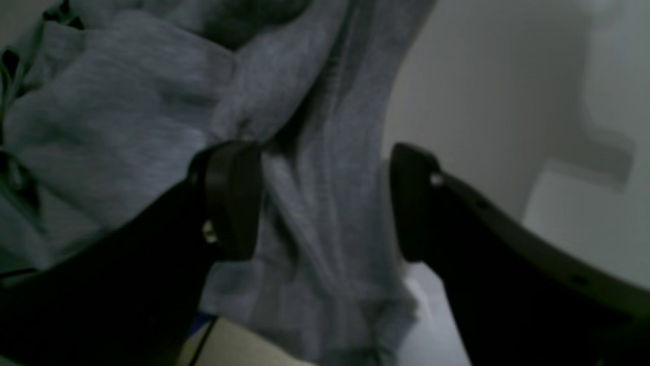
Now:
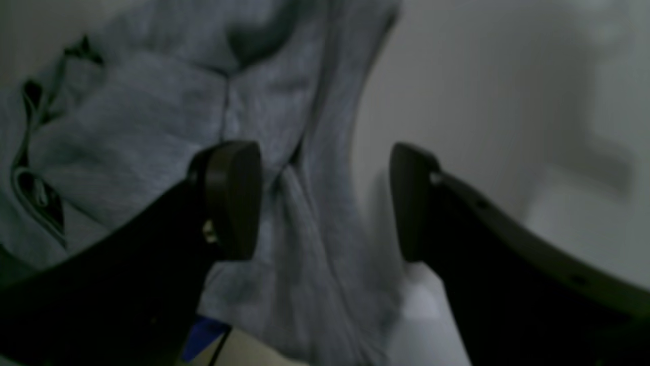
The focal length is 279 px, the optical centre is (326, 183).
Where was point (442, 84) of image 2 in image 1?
[481, 83]
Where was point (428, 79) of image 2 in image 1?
[467, 77]
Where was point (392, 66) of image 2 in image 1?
[428, 60]
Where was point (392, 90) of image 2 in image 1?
[425, 85]
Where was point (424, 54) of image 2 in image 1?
[464, 49]
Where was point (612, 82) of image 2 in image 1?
out of view
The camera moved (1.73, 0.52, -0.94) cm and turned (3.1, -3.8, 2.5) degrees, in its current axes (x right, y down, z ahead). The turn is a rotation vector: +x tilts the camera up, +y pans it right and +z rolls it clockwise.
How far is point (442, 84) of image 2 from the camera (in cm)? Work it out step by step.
In image 1: (481, 83)
Lens distortion: small
Corrected for the turn = (481, 83) rotated by (-3.1, 3.8, -2.5) degrees = (499, 89)
Disparity in x = 499 - 442 = 57 px
Pixels from centre = 499 - 326 = 173 px
Depth = (focal length × move right - pixels from centre × move ahead) / disparity = (279 × 1.73 - 173 × (-0.94)) / 57 = (482.67 - (-162.62)) / 57 = 645.29 / 57 = 11.3 cm
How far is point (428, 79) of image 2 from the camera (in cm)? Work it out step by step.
In image 1: (467, 77)
Lens distortion: small
Corrected for the turn = (467, 77) rotated by (-3.1, 3.8, -2.5) degrees = (483, 84)
Disparity in x = 483 - 428 = 55 px
Pixels from centre = 483 - 326 = 157 px
Depth = (focal length × move right - pixels from centre × move ahead) / disparity = (279 × 1.73 - 157 × (-0.94)) / 55 = (482.67 - (-147.58)) / 55 = 630.25 / 55 = 11.5 cm
